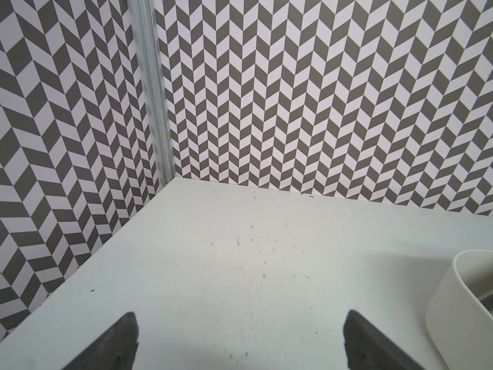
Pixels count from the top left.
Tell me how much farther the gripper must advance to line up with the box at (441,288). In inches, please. 3.2in.
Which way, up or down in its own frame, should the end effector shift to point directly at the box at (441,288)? Down.
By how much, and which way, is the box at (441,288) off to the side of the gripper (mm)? 213mm right.
